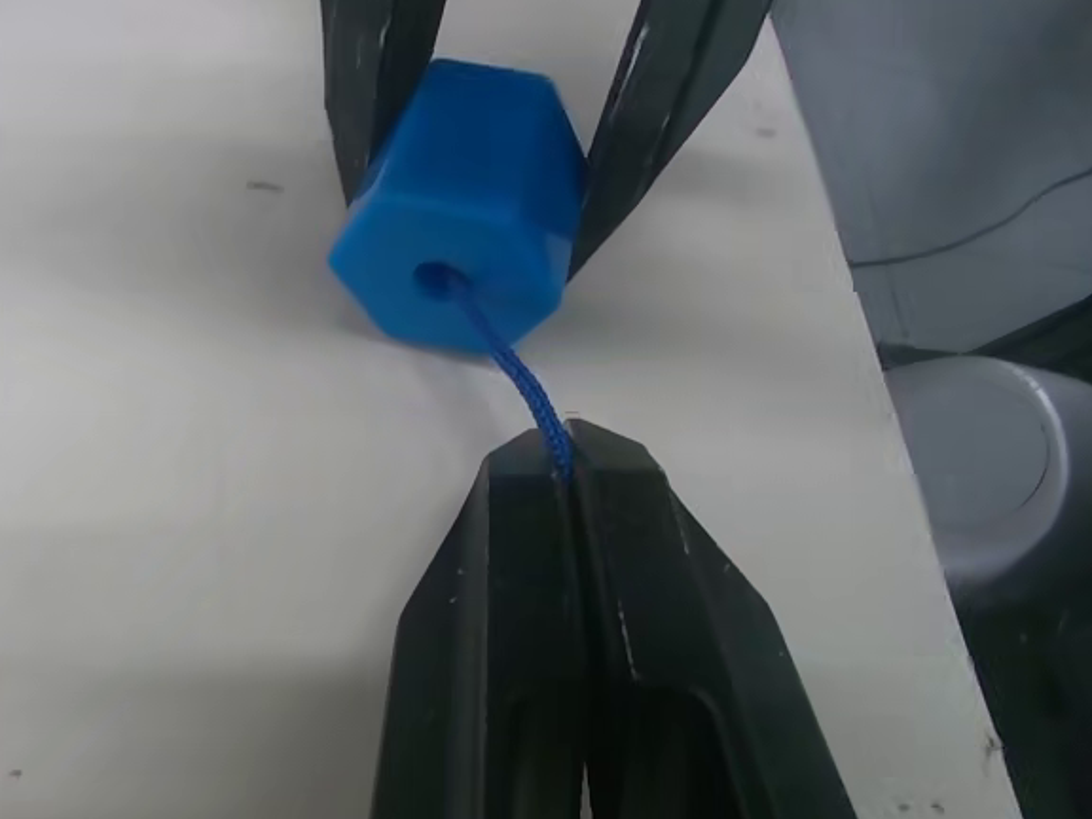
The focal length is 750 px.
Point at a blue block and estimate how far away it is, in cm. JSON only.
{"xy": [471, 192], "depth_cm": 9.1}
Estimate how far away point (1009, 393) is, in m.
0.269
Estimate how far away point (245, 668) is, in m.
0.091
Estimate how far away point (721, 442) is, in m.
0.117
